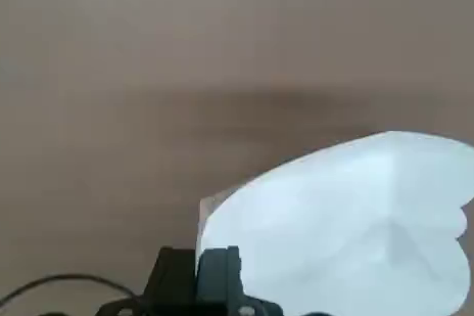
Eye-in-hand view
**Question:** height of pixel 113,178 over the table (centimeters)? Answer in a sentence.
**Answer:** It's 0.0 centimeters up.

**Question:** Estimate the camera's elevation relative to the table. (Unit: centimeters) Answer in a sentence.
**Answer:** It's 24.5 centimeters up.

